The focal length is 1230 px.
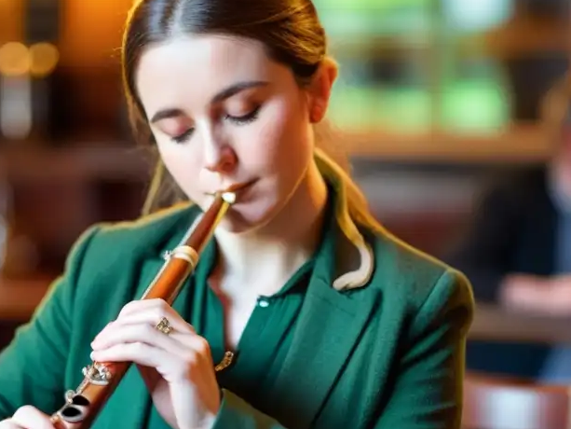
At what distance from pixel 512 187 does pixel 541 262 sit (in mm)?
271

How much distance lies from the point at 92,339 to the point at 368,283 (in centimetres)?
33

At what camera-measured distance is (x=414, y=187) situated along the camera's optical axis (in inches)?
224

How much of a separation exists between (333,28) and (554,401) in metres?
4.22

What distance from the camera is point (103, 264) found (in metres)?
1.45

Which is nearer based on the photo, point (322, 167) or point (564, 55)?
point (322, 167)

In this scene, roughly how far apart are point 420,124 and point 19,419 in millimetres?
4781

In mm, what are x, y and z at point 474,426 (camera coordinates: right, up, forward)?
(332, -372, 2145)

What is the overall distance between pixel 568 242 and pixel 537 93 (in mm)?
1800

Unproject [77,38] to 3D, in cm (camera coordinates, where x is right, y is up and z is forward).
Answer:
(-105, 89, 624)

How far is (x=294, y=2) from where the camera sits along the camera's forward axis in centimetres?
135

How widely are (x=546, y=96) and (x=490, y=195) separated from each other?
65.7 inches

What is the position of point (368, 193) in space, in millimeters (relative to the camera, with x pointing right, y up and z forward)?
(390, 99, 5765)

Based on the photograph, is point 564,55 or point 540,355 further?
point 564,55

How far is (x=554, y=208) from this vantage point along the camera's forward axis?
13.3 ft

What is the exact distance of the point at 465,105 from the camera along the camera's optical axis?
5849mm

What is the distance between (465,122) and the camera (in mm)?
5806

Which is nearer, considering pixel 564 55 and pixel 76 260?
pixel 76 260

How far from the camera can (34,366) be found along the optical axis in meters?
1.47

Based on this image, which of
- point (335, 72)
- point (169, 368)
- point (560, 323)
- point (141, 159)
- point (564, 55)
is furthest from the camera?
point (564, 55)

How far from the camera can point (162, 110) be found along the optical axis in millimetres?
1288

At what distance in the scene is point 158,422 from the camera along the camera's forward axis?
4.48 ft

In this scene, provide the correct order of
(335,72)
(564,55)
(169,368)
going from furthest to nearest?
(564,55), (335,72), (169,368)
